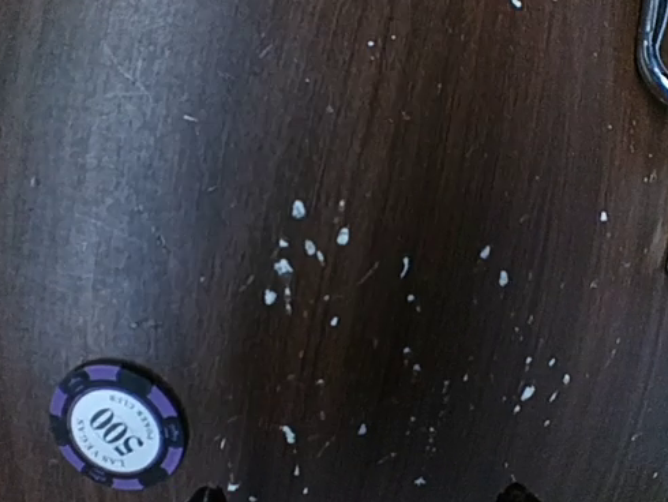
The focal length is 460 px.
distance camera pixel [183, 182] 11.0 centimeters
Does pixel [450, 169] lie farther from the camera than pixel [554, 464]? Write 1 for yes and 0 for no. 0
Pixel [26, 319]: more than 30 centimeters from the lens or not? Write 1 for yes and 0 for no. 0
Pixel [276, 373] is how far from the camera? 12.0 centimeters
How far away from the viewer does pixel [277, 341] sit? 11.9 centimeters
Measure the straight-line distance from pixel [26, 319] to pixel [450, 169]. 12.3 centimeters
What distance separates pixel [511, 375] from the camera? 13.2 centimeters
